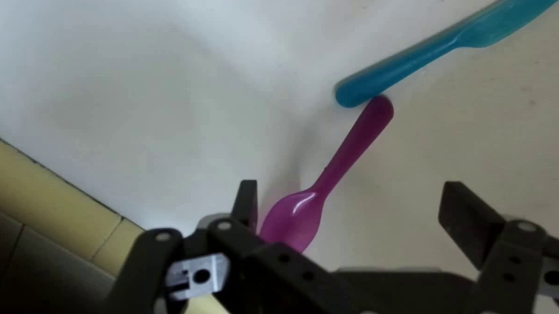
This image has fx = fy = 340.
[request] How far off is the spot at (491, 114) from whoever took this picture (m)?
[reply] It's about 0.256 m away.
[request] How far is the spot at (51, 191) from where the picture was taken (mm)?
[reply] Its depth is about 170 mm.
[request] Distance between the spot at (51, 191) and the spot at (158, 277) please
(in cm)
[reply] They're about 11.5 cm apart.
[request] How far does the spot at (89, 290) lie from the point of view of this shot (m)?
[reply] 0.179 m or so.
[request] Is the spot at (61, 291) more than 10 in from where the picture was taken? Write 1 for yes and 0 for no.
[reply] 0
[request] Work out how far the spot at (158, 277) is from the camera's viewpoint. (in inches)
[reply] Depth: 3.6 in.
